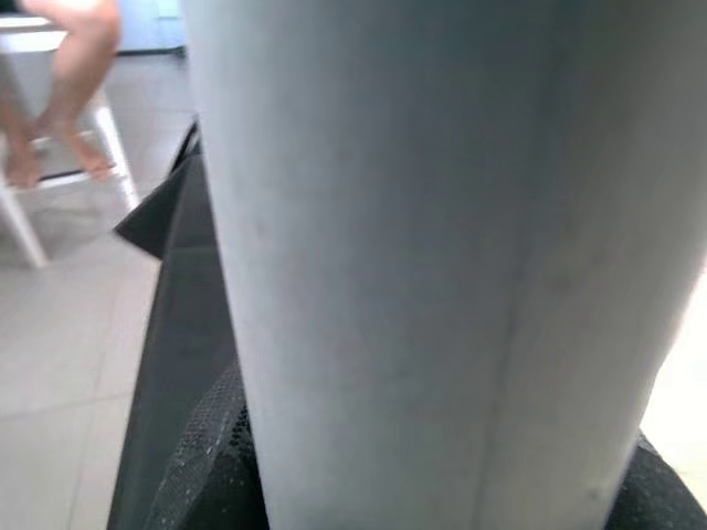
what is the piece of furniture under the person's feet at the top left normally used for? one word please sitting
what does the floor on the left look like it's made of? it looks like pale tiles.
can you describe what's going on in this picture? a big smooth grey surface fills most of the view, with some black material and mesh around its lower edges. in the blurry top left, someone's bare legs and feet rest on a light-coloured stool or chair. the floor there is pale, and there's a very bright patch on the right.
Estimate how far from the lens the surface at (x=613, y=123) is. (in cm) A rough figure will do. 4
